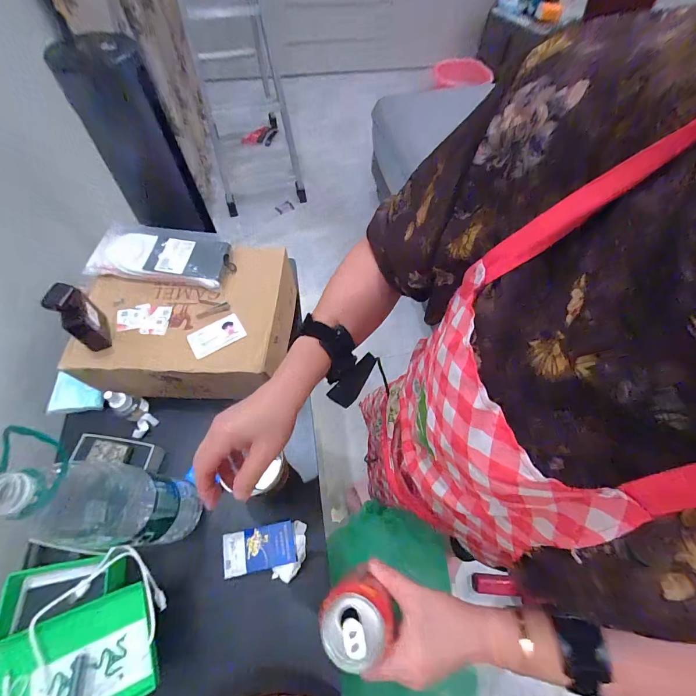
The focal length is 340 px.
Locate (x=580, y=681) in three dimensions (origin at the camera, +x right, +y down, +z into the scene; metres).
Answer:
(0.182, 0.261, 0.267)

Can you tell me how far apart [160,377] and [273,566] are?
1.036 ft

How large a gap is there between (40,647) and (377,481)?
480mm

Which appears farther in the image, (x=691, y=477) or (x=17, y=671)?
(x=17, y=671)

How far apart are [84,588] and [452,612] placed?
44.2 centimetres

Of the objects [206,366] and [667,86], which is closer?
[667,86]

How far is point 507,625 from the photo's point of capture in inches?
11.84

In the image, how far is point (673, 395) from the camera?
166 millimetres

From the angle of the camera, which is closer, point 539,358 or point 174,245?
point 539,358

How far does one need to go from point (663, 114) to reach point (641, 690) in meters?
0.381

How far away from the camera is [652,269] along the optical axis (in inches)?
6.35

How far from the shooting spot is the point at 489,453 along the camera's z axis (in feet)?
0.711

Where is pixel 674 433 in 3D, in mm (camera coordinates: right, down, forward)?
(161, 42, 169)

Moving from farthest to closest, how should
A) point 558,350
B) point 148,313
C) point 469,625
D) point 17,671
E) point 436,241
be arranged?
1. point 148,313
2. point 17,671
3. point 469,625
4. point 436,241
5. point 558,350

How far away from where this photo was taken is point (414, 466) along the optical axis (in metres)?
0.395

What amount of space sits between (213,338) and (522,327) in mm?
439

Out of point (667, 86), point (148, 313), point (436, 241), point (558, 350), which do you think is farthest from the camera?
point (148, 313)

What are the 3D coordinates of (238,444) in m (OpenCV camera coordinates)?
(-0.100, 0.088, 0.312)

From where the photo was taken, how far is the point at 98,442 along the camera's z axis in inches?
20.05

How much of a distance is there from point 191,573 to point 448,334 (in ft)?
1.752

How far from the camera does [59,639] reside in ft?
1.274

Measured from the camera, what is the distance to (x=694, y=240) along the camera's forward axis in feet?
0.487

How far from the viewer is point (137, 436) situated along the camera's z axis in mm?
554
